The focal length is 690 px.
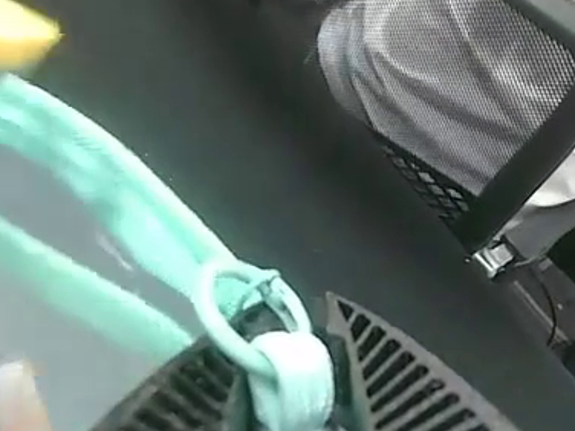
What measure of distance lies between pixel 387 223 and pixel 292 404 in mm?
410

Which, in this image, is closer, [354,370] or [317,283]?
[354,370]

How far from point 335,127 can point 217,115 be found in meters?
0.099

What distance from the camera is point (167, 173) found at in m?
0.458

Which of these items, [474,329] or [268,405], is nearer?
[268,405]

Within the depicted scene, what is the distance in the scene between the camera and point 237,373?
111mm

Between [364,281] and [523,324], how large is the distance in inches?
5.18

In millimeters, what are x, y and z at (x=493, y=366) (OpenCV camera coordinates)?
(140, 103, 462)

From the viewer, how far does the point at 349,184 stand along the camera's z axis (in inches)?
20.49

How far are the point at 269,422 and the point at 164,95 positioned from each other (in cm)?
41.9

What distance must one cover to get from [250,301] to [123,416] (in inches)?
1.42

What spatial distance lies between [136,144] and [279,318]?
1.167 feet

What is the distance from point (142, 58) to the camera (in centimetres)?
51.6

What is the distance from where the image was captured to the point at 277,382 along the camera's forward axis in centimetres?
10.8

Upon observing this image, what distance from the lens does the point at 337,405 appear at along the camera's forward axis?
0.364 ft

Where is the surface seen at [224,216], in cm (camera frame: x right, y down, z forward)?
(-4.1, 0.1, 45.4)

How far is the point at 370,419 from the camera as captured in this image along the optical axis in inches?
3.79

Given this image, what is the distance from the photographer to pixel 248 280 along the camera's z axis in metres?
0.129

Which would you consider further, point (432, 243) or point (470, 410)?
point (432, 243)

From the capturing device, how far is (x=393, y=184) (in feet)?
1.773

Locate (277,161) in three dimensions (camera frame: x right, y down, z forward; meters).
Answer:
(-0.007, -0.039, 0.506)
